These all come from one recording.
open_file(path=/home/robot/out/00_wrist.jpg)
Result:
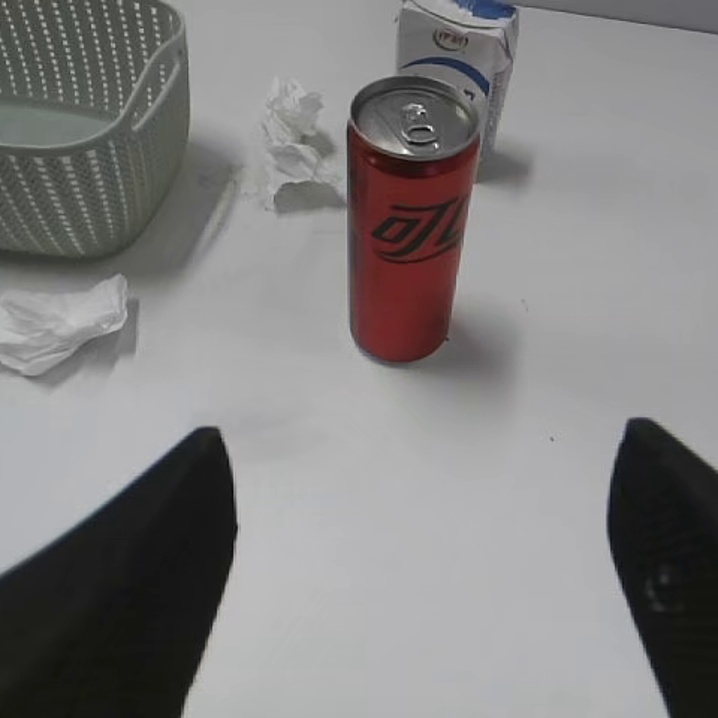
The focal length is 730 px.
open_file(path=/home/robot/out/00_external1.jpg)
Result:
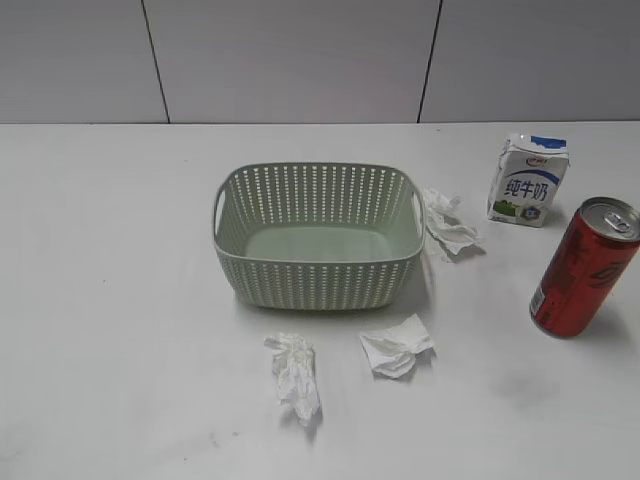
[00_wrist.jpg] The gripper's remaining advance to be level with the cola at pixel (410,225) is 0.200 m.
